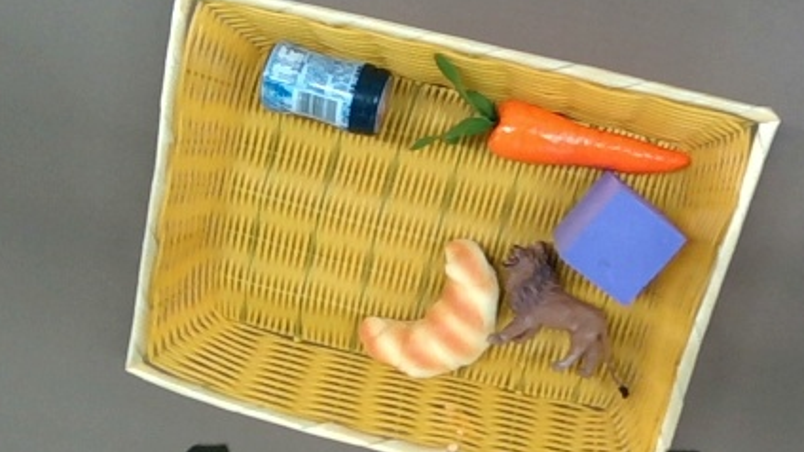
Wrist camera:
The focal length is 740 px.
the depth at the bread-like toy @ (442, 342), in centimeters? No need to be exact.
Maybe 53 centimeters.
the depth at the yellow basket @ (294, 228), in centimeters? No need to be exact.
Maybe 55 centimeters.
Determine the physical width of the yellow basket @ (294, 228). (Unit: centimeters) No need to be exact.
That'd be about 38 centimeters.
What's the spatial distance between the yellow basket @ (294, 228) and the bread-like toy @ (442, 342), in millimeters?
141 millimeters
